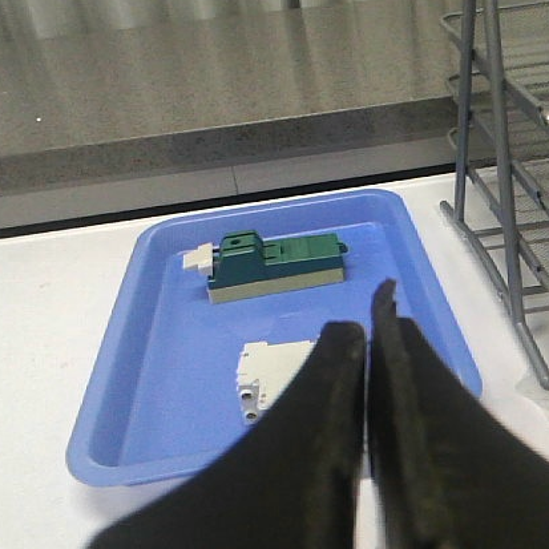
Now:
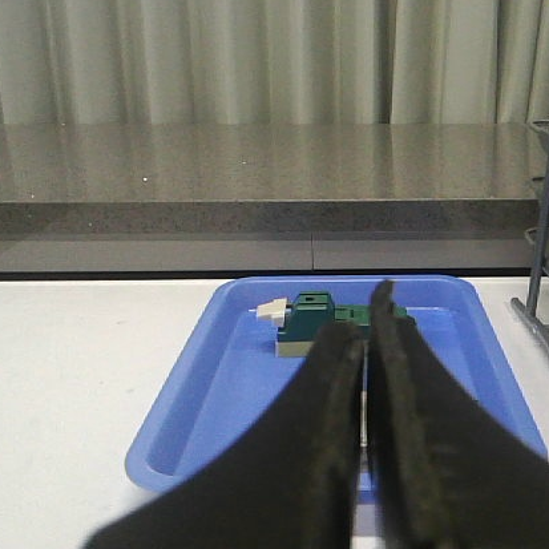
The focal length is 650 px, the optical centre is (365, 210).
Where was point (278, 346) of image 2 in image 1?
[210, 294]
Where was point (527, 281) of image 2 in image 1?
[453, 179]
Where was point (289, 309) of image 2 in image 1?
[215, 253]
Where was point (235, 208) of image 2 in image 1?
[143, 144]
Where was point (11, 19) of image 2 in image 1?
out of view
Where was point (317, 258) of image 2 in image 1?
[237, 183]
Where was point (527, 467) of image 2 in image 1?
on the gripper
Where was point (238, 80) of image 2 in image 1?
out of view
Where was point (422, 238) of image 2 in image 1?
[345, 149]
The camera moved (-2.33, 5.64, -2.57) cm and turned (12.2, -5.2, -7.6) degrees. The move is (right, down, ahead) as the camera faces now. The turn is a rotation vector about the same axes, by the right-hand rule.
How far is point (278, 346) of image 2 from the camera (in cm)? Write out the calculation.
Same point in image 1: (210, 294)
Lens distortion: small
With the camera's turn undone = (210, 294) rotated by (-12.2, 5.2, 7.6) degrees = (246, 419)
Disparity in y = 419 - 346 = 73 px
Pixels from centre = 419 - 210 = 209 px
Depth = (focal length * move down - pixels from centre * move ahead) / disparity = (650 * 5.64 - 209 * (-2.57)) / 73 = (3666 - (-537.13)) / 73 = 4203.13 / 73 = 57.6 cm
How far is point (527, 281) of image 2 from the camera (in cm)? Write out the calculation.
Same point in image 1: (453, 179)
Lens distortion: small
With the camera's turn undone = (453, 179) rotated by (-12.2, 5.2, 7.6) degrees = (510, 335)
Disparity in y = 335 - 281 = 54 px
Pixels from centre = 335 - 210 = 125 px
Depth = (focal length * move down - pixels from centre * move ahead) / disparity = (650 * 5.64 - 125 * (-2.57)) / 54 = (3666 - (-321.25)) / 54 = 3987.25 / 54 = 73.8 cm
